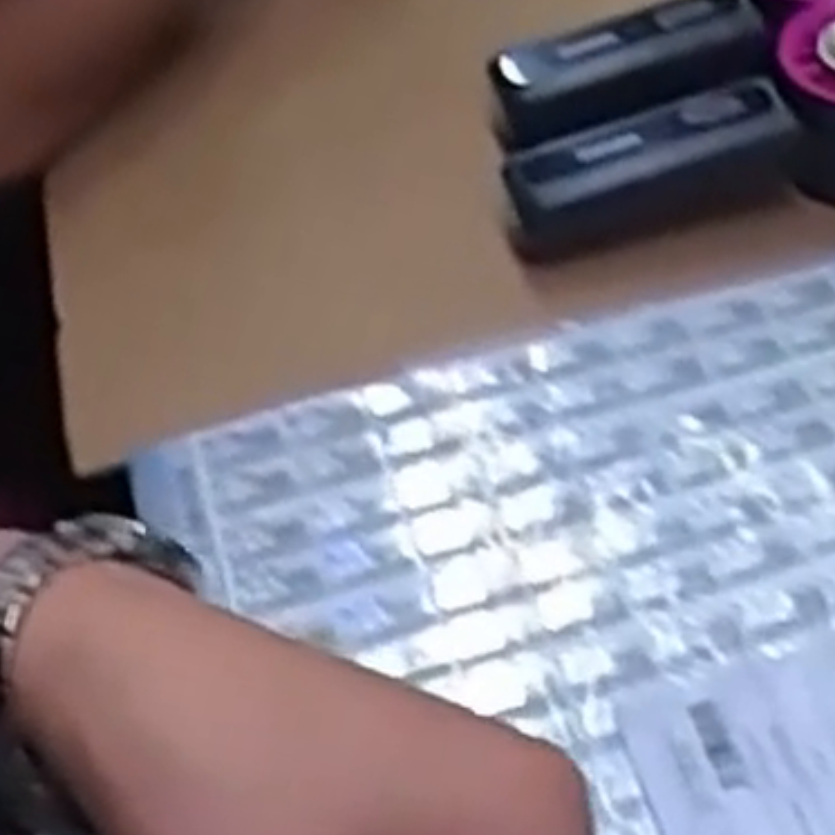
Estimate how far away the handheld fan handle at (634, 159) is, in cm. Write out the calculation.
Endpoints: (507, 213), (799, 128)
Real span: about 10.4 cm
Span in pixels = sqrt((799 - 507)^2 + (213 - 128)^2) = 304 px
Focal length: about 1640 px
Distance from the camera = focal length * real span / span in pixels = 1640 * 10.4 / 304 = 56.1 cm
